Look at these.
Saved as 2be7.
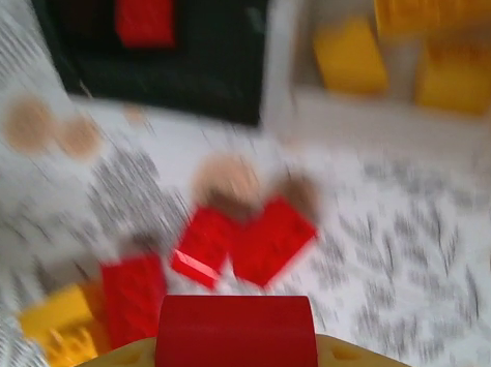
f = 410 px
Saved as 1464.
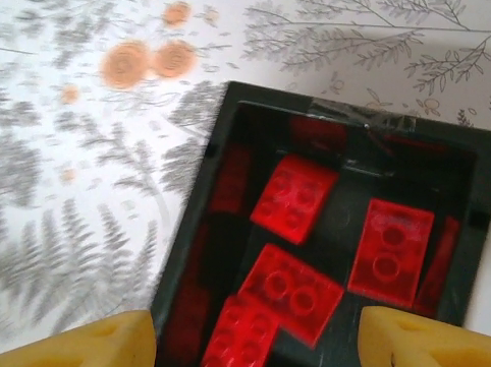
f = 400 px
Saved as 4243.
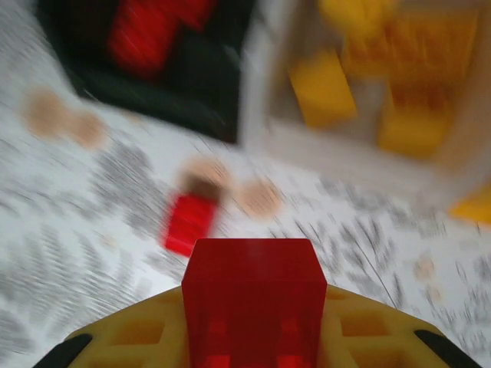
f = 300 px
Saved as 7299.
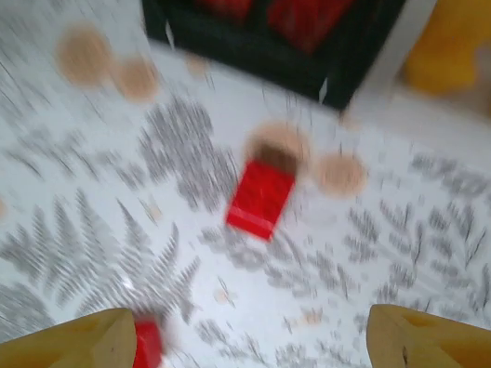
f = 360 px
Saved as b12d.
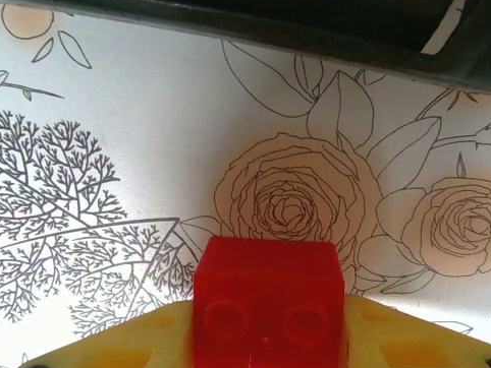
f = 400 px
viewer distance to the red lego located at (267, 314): 8.4 cm.
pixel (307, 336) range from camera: 8.2 cm.
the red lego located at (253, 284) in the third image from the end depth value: 6.4 cm.
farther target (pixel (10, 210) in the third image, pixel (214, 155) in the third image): Pixel (10, 210) in the third image.
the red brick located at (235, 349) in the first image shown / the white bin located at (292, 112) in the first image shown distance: 15.2 cm.
